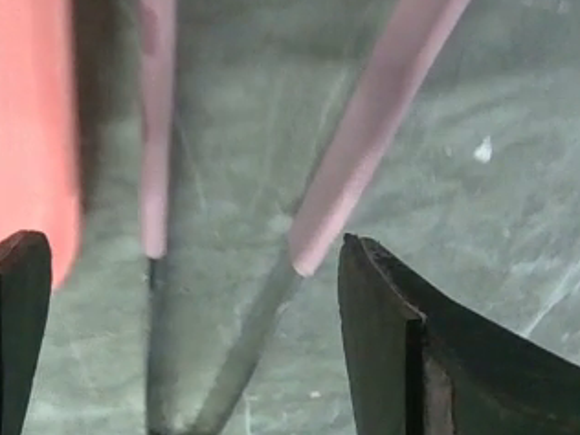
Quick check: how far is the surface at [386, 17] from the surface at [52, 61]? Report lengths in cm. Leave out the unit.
6.9
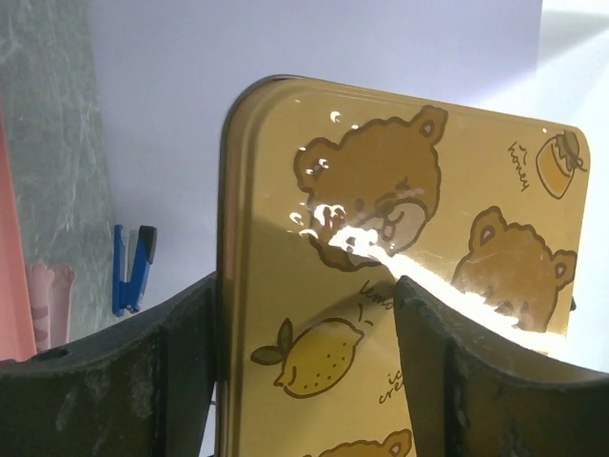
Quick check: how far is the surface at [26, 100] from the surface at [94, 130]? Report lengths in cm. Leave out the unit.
21.0
